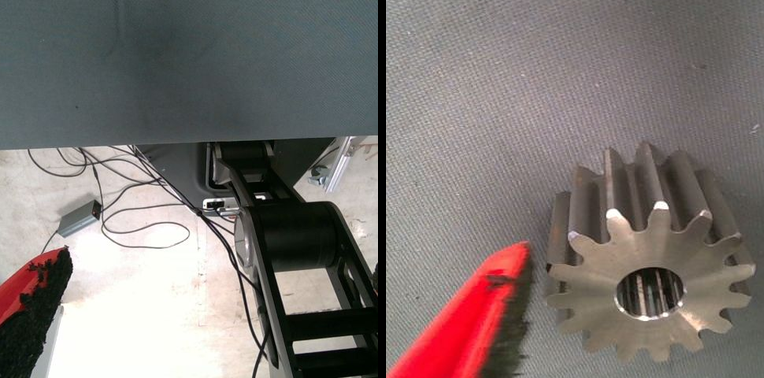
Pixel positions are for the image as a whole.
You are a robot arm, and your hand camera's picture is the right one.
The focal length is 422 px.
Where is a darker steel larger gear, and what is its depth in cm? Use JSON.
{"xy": [649, 254], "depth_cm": 8.6}
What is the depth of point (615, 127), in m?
0.112
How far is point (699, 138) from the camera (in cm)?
11.5
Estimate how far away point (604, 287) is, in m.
0.090
